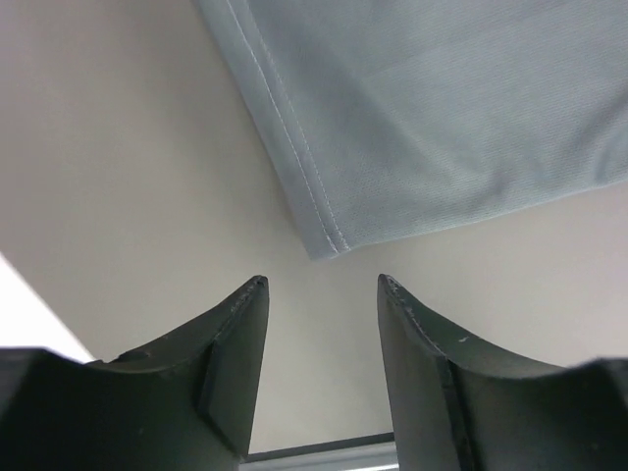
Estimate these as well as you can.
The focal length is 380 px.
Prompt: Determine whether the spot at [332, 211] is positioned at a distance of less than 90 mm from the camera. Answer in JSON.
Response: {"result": false}

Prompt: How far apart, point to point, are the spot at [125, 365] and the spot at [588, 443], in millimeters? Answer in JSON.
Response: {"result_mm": 65}

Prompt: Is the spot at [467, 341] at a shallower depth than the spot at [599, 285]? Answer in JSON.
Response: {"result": true}

